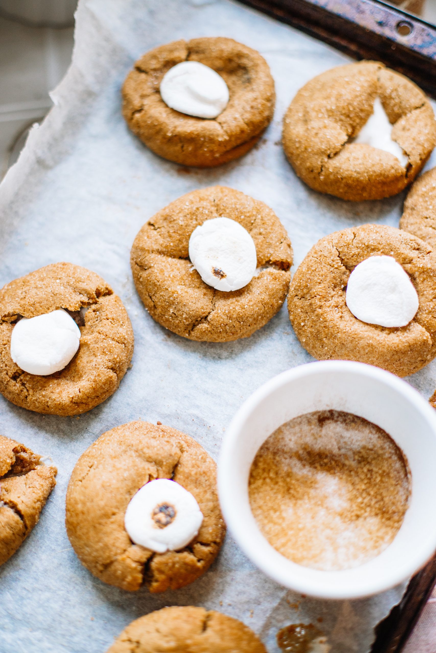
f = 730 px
[request] What's the white marshmallow near [163, 516]'s width?
[reply] A grasp on the white marshmallow near [163, 516] requires a jaw opening of about 0.030 m.
[request] How far should the jaws open to grab the cracked cookie near [115, 494]?
[reply] The real-world width of the cracked cookie near [115, 494] is close to 0.068 m.
[request] Give the depth of the white marshmallow near [163, 516] relative to the camera.
[reply] From the look of it, the white marshmallow near [163, 516] is 0.282 m from the camera.
[request] From where this photo was taken, how far away is the cracked cookie near [115, 494]?
[reply] The depth at the cracked cookie near [115, 494] is 0.288 m.
